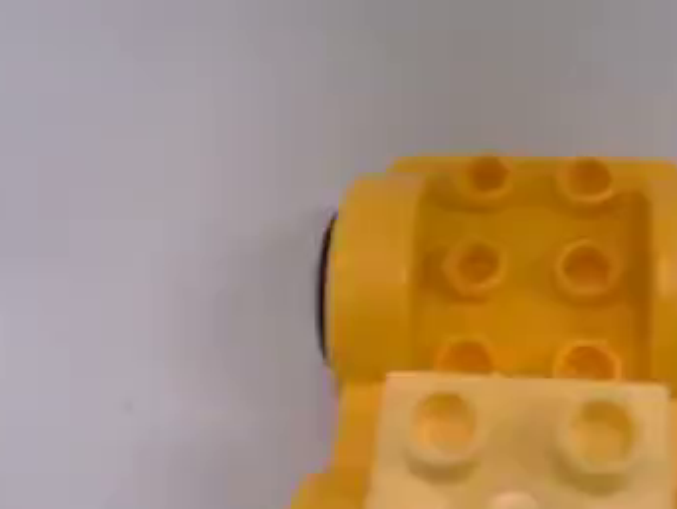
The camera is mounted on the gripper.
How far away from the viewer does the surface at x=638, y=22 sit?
16.7 cm.
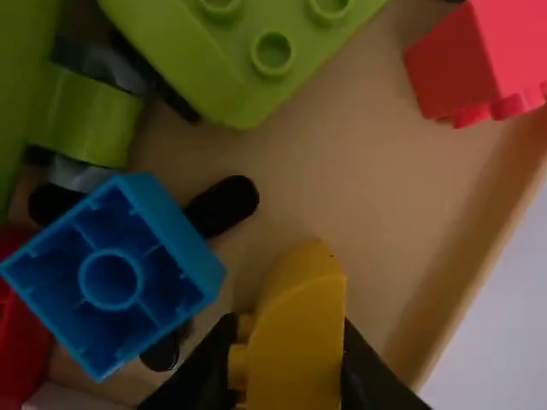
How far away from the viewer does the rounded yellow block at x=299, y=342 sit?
6.8 cm.
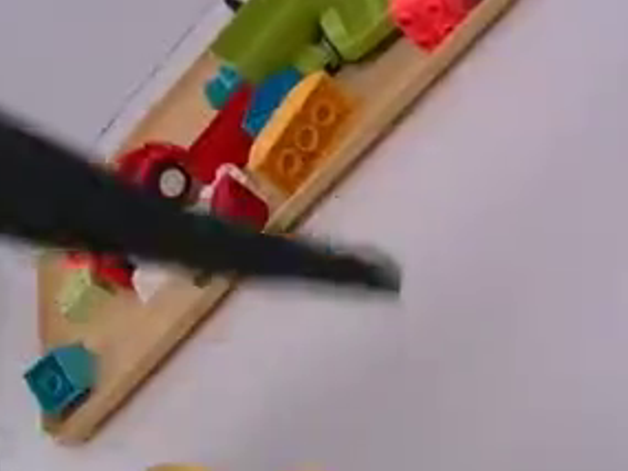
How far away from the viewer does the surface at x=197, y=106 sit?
64.3 cm.
